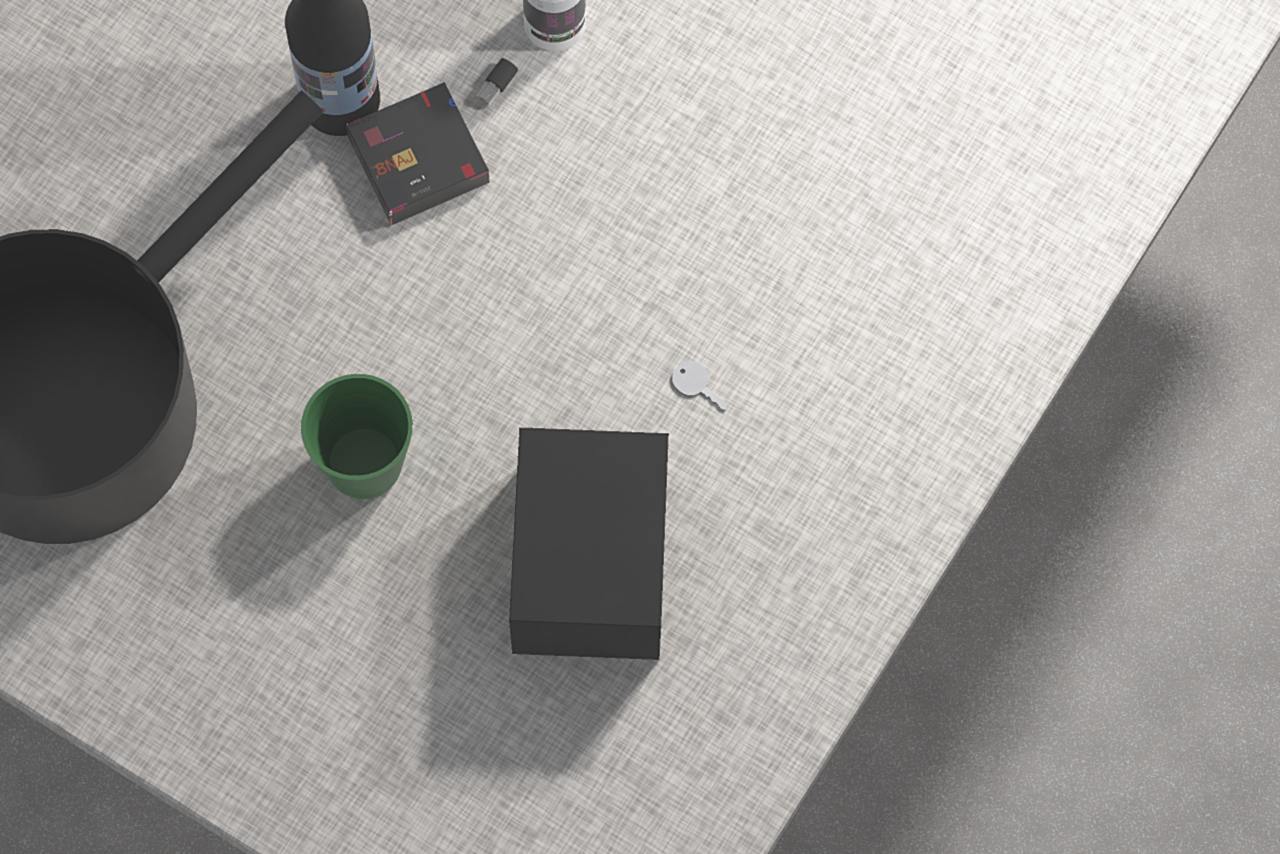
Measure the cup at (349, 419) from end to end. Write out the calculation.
True size ~ 8.4 cm
Endpoints: (321, 386), (398, 475)
Size in pixels = sqrt((398 - 321)**2 + (475 - 386)**2) = 118 px
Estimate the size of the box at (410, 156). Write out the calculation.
True size ~ 8.2 cm
Endpoints: (367, 175), (468, 131)
Size in pixels = sqrt((468 - 367)**2 + (175 - 131)**2) = 110 px
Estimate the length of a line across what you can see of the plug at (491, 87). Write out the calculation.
True size ~ 3.7 cm
Endpoints: (481, 101), (511, 62)
Size in pixels = sqrt((511 - 481)**2 + (101 - 62)**2) = 49 px
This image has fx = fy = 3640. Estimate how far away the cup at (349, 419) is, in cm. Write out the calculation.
Distance = focal length * true size / size in pixels = 3640 * 8.4 / 118 = 259.1 cm
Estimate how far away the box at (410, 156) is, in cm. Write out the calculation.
Distance = focal length * true size / size in pixels = 3640 * 8.2 / 110 = 271.3 cm
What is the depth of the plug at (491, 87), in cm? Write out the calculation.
Distance = focal length * true size / size in pixels = 3640 * 3.7 / 49 = 274.9 cm
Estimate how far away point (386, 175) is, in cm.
266.7
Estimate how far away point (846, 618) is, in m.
2.591
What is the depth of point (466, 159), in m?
2.672
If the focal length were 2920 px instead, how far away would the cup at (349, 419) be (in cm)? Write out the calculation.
Distance = focal length * true size / size in pixels = 2920 * 8.4 / 118 = 207.9 cm
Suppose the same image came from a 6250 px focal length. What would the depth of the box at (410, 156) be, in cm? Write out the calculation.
Distance = focal length * true size / size in pixels = 6250 * 8.2 / 110 = 465.9 cm
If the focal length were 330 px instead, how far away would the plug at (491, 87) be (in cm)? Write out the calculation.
Distance = focal length * true size / size in pixels = 330 * 3.7 / 49 = 24.9 cm
